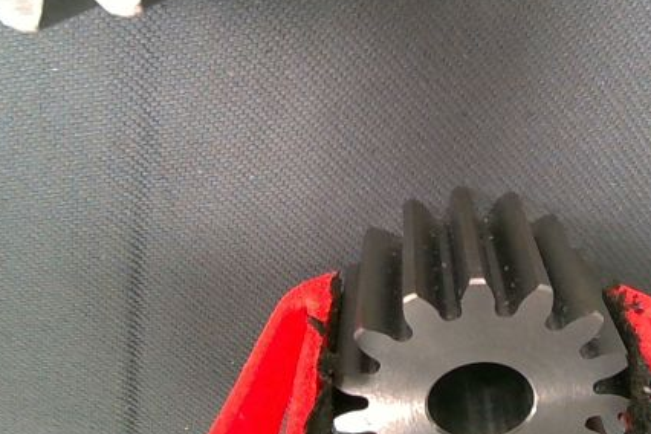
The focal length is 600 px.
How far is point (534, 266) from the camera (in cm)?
7.6
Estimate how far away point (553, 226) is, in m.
0.10
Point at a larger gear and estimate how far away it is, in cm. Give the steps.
Pixel: (482, 346)
Edge pixels: (341, 339), (624, 350)
Size in the image = sqrt((624 - 341)^2 + (350 - 339)^2) = 283 px
Real size ≈ 3.8 cm
Distance = focal length * real size / size in the image = 600 * 3.8 / 283 = 8.1 cm
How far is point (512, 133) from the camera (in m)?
0.09
